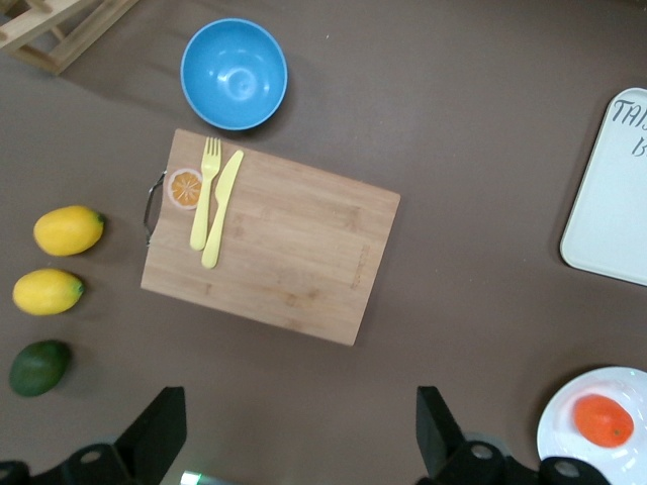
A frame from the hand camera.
Straight-line range from the fingertips to the cutting board @ (x=306, y=231): 16.3 inches.
